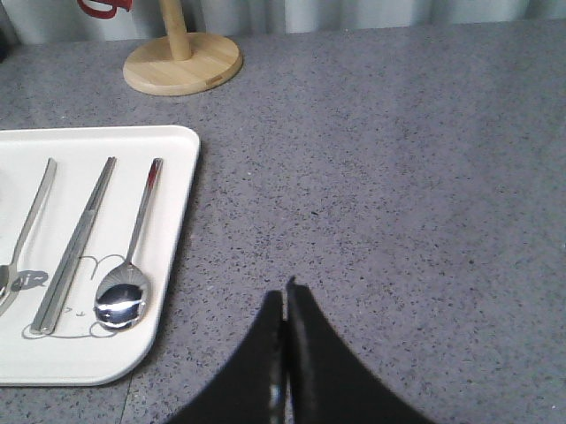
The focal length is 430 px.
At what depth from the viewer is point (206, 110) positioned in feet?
1.607

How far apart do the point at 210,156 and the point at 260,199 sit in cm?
8.1

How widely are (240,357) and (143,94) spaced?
48.9cm

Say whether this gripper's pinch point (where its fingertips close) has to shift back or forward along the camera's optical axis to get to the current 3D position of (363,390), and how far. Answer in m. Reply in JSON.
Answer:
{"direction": "back", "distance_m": 0.048}

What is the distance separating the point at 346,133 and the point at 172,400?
0.294 m

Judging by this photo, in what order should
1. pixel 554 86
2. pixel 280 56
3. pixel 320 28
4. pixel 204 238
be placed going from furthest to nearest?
pixel 320 28 → pixel 280 56 → pixel 554 86 → pixel 204 238

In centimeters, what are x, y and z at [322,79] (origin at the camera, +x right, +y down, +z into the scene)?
(5.1, -14.7, 52.4)

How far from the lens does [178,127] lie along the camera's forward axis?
443mm

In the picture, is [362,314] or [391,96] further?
[391,96]

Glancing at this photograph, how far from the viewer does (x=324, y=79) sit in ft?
1.724

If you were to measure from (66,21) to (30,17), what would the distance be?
0.048m

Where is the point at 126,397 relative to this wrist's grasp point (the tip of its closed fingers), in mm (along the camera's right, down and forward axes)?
(-98, 88, 153)

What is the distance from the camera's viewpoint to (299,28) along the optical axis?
612mm

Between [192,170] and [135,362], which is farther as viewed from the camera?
[192,170]

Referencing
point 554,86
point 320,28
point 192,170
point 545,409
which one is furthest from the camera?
point 320,28

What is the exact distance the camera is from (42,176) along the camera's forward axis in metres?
0.416

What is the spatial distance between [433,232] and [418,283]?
0.174ft

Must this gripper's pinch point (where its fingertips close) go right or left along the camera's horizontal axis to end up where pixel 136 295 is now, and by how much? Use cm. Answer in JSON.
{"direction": "left", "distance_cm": 10.4}

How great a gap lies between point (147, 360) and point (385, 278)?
0.174 meters

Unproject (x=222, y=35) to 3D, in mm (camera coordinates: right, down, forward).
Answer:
(-82, -237, 623)

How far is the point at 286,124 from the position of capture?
0.465 m

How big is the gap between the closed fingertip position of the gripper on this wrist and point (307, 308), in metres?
0.019

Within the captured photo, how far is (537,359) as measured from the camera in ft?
0.894

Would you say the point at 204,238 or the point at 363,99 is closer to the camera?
the point at 204,238

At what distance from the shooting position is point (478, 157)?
16.13 inches

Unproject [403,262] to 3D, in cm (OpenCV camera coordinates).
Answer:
(9.3, 4.6, 32.9)

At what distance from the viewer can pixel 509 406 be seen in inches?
10.01
